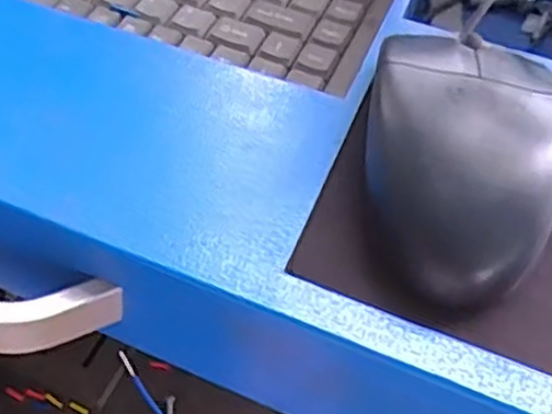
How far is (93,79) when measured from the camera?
0.295m

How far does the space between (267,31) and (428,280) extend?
154mm

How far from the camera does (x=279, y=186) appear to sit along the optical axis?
0.285m

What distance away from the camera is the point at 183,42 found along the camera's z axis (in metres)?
0.320

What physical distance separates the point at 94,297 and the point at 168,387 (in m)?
0.382

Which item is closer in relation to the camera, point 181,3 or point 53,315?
point 53,315

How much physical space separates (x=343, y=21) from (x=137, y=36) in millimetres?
92

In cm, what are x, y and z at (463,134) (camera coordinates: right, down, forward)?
(5.2, -2.1, 22.1)

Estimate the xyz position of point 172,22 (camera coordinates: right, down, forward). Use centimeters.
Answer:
(-4.6, -8.2, 32.9)

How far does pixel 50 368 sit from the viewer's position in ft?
1.850

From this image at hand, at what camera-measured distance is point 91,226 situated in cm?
26.9

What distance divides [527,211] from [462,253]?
0.020 m

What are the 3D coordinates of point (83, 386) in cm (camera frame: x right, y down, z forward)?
(-14.6, 13.4, 57.4)

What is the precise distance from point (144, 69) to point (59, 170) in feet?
0.191

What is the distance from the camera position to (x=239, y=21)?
0.334 meters

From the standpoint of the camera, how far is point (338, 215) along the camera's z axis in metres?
0.235

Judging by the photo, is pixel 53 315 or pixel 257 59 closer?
pixel 53 315

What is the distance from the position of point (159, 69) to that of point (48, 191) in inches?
2.84

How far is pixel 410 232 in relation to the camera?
219 mm

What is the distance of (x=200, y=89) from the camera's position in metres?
0.305
